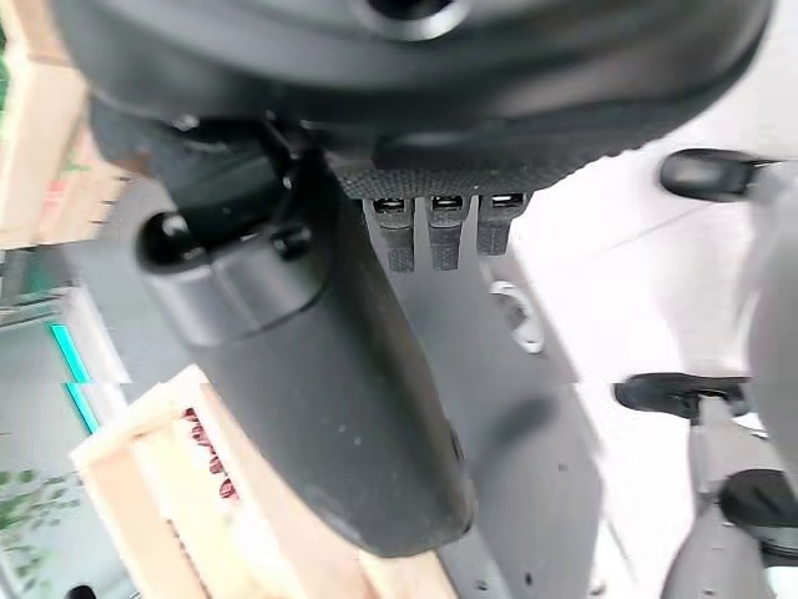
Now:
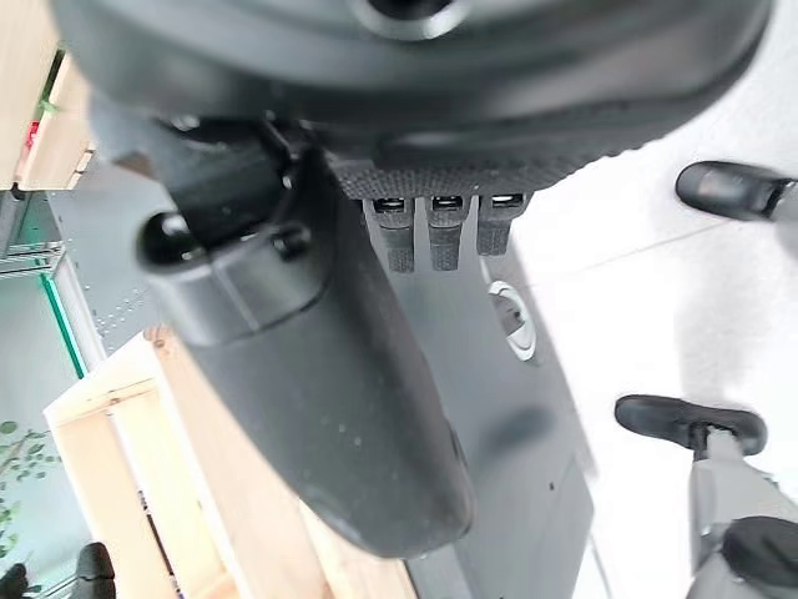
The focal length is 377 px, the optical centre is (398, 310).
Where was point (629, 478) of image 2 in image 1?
[640, 453]
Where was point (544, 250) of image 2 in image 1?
[538, 246]
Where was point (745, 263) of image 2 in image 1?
[728, 241]
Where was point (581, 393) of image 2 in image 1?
[587, 377]
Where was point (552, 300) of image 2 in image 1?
[551, 292]
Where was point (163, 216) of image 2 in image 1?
on the gripper
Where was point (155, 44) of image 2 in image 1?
on the gripper
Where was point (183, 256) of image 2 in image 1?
on the gripper
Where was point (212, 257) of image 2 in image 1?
on the gripper
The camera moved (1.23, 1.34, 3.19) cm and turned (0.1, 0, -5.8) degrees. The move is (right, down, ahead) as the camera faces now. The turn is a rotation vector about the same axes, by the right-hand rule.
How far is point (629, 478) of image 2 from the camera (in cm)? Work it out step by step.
Match in image 1: (640, 453)
Lens distortion: small
Corrected for the turn = (640, 453) rotated by (-0.1, 0, 5.8) degrees = (624, 478)
Shift in x = 624 − 629 = -5 px, too small to triangulate
Estimated depth ≈ 62.3 cm
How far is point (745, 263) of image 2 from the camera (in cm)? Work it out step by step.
Match in image 1: (728, 241)
Lens distortion: small
Corrected for the turn = (728, 241) rotated by (-0.1, 0, 5.8) degrees = (733, 275)
Shift in x = 733 − 745 = -12 px
Pixels from centre = 733 − 398 = 335 px
Depth = (focal length × move right − pixels from centre × move ahead) / shift = (377 × 1.23 − 335 × 3.19) / (-12) = (463.71 − 1068.65) / (-12) = -604.94 / (-12) = 50.4 cm
